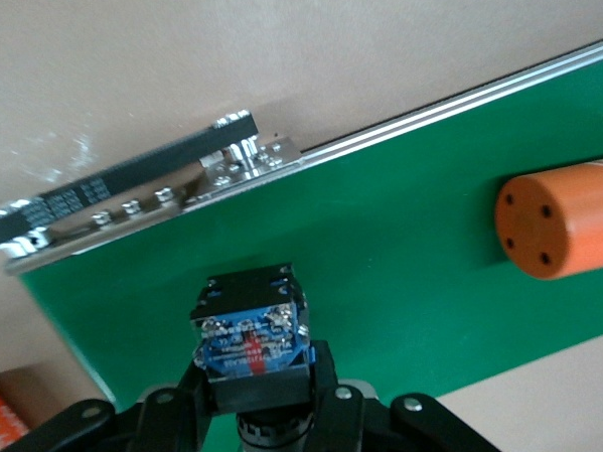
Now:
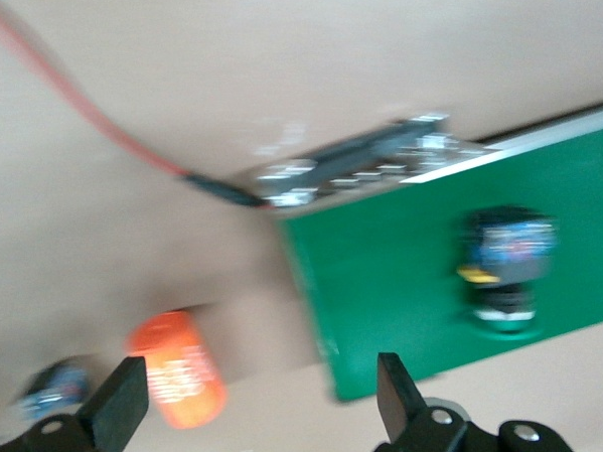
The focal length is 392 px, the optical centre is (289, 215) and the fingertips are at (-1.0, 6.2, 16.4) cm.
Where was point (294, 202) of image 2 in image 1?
[21, 253]
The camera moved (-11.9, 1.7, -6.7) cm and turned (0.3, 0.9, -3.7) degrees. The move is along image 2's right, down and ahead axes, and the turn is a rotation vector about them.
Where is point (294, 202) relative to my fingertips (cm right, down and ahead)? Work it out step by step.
Match in image 1: (21, 253)
Lens distortion: small
With the camera's turn undone = (21, 253) rotated by (-0.3, -0.9, 3.7) degrees = (10, 238)
Parallax in x = 10 − 294 = -284 px
Pixels from centre = 10 − 289 = -279 px
Depth = (focal length × move right − pixels from centre × move ahead) / parallax = (392 × (-11.9) − (-279) × (-6.7)) / (-284) = (-4664.8 − 1869.3) / (-284) = -6534.1 / (-284) = 23.0 cm
Right of the camera = (x − centre x) × depth / focal length = (294 − 289) × 23.0 / 392 = 0.3 cm
Down from the camera = (y − centre y) × depth / focal length = (202 − 215) × 23.0 / 392 = -0.8 cm
From the fingertips = (right, down, depth) − fingertips = (0.3, -0.8, 23.0) − (-1.0, 6.2, 16.4) = (1.3, -7.0, 6.6) cm
Between the fingers? no
